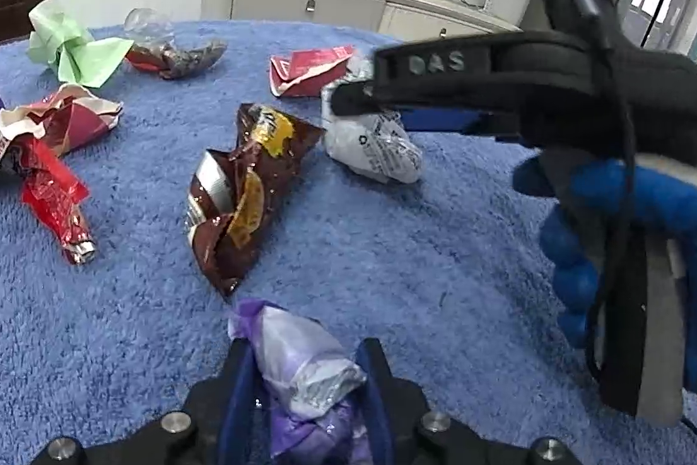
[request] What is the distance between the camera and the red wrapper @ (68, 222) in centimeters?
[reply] Approximately 13.8 cm
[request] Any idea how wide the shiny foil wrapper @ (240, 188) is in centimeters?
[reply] Approximately 4.0 cm
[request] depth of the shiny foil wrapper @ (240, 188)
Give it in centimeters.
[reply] Approximately 15.4 cm
